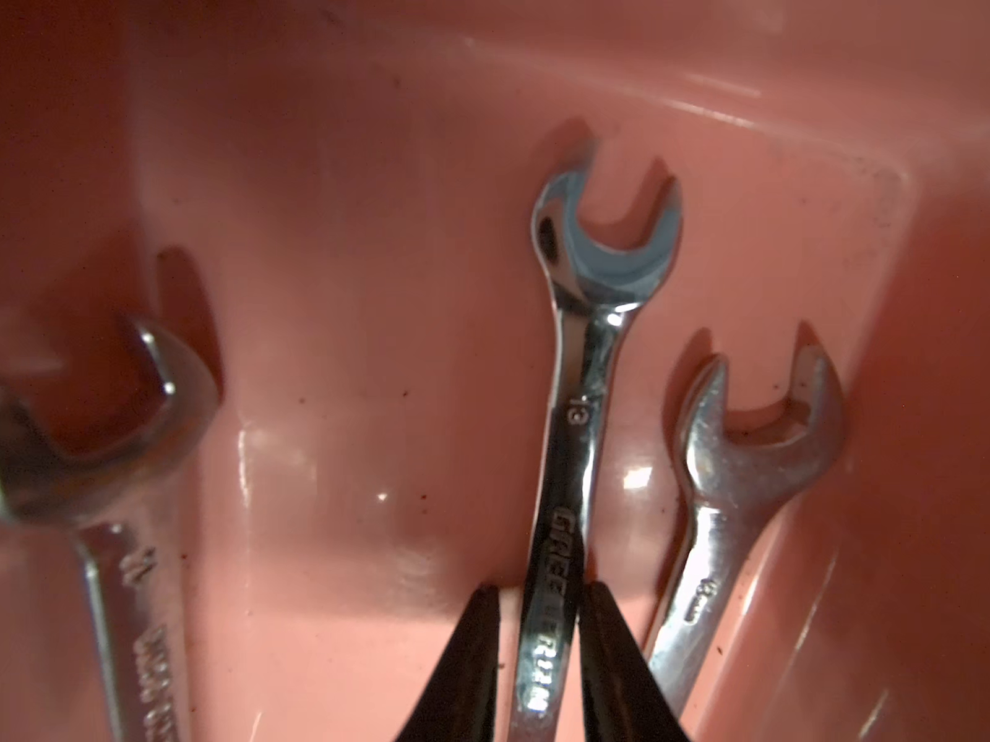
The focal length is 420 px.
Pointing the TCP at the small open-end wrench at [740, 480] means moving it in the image up.
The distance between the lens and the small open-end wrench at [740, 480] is 3.3 inches.
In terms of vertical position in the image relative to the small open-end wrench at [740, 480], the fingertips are further down.
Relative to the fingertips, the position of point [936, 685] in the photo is lower.
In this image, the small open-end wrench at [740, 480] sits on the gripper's right.
